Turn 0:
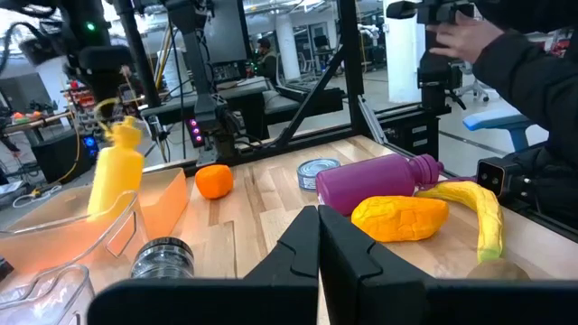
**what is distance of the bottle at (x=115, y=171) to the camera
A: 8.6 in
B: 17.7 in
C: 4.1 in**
B

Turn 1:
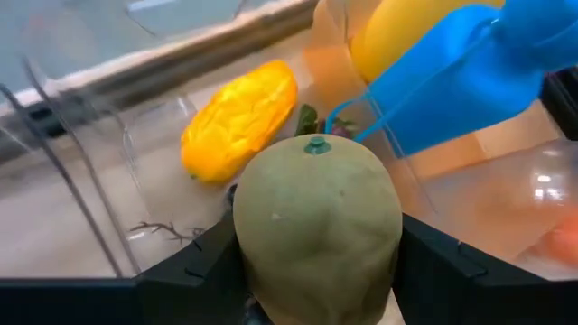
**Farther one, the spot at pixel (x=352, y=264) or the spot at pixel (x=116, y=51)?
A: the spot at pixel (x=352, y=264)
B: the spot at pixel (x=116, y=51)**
B

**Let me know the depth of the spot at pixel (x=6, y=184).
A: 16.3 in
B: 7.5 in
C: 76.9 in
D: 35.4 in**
B

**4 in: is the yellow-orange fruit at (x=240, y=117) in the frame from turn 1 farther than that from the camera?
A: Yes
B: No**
A

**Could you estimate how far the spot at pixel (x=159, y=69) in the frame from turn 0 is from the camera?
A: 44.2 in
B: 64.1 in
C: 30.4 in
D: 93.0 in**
A

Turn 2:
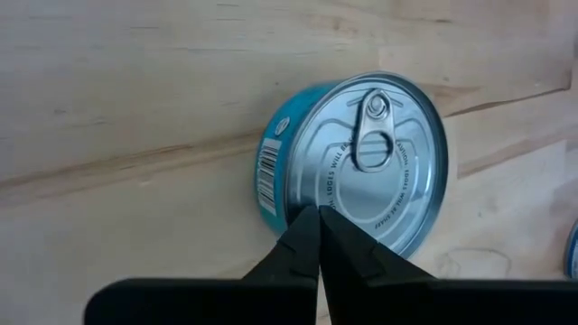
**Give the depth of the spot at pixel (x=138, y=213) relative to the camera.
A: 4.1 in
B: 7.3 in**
A

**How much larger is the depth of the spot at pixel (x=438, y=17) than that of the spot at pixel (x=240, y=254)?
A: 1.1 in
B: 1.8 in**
A

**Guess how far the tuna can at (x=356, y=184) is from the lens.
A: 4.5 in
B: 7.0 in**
A

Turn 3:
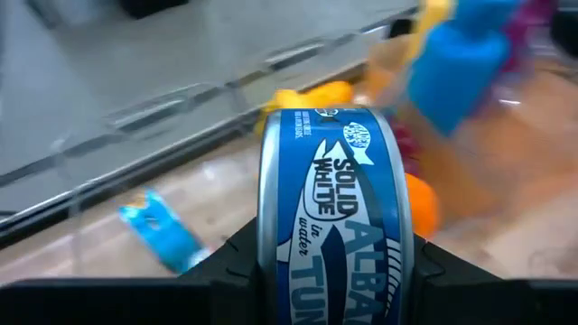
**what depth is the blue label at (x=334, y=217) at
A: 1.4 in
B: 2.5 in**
B

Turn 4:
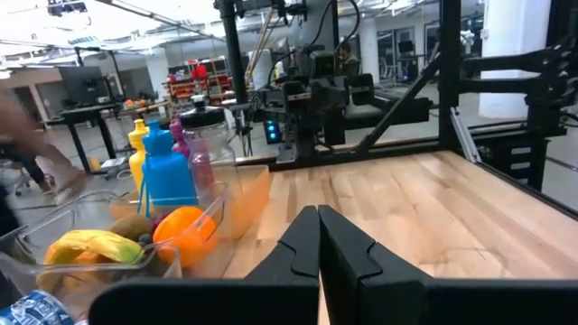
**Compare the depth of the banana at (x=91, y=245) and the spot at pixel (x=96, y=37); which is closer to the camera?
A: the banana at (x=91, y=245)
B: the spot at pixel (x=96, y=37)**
A

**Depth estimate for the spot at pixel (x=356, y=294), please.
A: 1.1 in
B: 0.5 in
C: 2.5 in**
C

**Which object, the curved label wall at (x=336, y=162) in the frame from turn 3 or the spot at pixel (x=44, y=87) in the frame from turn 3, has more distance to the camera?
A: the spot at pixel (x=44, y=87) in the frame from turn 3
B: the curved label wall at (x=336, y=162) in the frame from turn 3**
A

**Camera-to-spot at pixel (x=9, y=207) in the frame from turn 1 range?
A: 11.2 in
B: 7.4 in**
B

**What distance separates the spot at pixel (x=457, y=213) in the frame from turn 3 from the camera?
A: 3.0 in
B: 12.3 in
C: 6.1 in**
B

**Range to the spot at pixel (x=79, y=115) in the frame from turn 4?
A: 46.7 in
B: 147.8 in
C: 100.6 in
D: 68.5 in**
B

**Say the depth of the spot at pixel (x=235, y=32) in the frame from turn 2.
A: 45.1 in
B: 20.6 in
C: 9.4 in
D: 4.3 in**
D

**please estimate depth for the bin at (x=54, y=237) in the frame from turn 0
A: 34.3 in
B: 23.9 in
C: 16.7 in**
C

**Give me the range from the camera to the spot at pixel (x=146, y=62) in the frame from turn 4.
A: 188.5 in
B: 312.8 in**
A

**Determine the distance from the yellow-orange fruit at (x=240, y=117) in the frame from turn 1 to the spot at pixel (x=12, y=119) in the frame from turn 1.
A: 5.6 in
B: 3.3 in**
A

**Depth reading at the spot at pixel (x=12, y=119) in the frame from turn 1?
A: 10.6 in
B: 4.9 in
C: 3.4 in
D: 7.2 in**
D

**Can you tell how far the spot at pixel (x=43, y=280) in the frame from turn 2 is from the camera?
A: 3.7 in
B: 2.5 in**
A

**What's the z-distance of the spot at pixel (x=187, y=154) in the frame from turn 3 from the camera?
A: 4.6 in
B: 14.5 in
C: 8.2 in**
B

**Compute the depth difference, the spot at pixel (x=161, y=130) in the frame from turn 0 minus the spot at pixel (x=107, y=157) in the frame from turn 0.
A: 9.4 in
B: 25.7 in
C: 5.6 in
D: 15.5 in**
B

